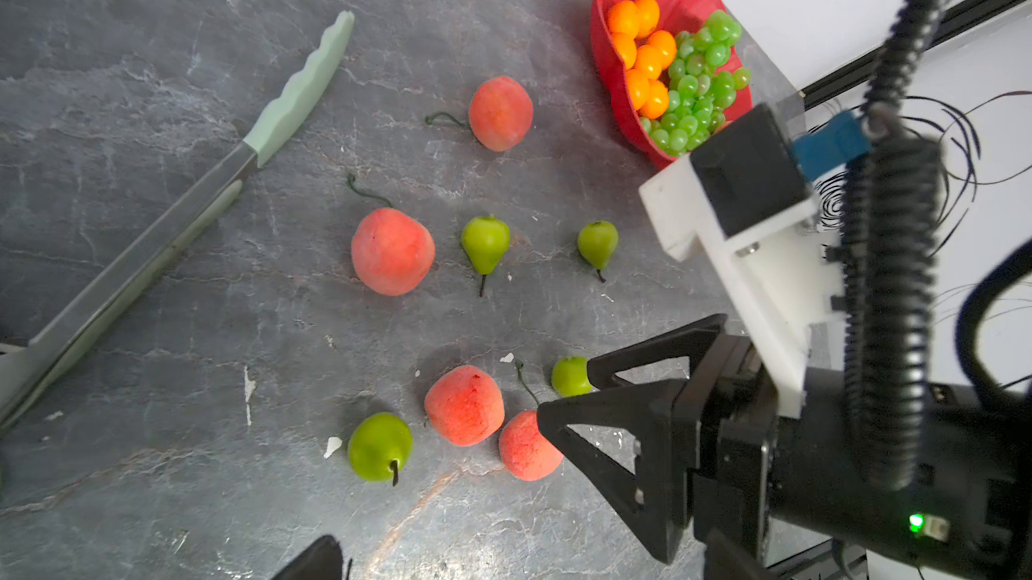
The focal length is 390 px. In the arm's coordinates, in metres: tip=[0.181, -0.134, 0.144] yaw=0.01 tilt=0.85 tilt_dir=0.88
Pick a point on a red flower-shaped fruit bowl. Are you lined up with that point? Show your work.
Red flower-shaped fruit bowl: pixel (634, 125)
Going straight down, the gripper lands at: (379, 475)
Gap right in the picture ≈ 0.191 m
Gap up in the picture ≈ 0.240 m
Picture right, in the arm's axes = (cos(yaw), sin(yaw)) = (cos(0.01), sin(0.01)) = (1.000, 0.010)
Picture up, in the arm's axes = (-sin(yaw), cos(yaw)) = (-0.010, 1.000)
Move = gap right × picture right + gap up × picture up = 0.191 × (1.000, 0.010) + 0.240 × (-0.010, 1.000) = (0.189, 0.242) m
New position = tip + move = (0.181, -0.134) + (0.189, 0.242) = (0.370, 0.108) m
Distance to move = √(0.189² + 0.242²) = 0.307 m
Lined up (within 0.02 m)? 0.307 ≥ 0.02, so no
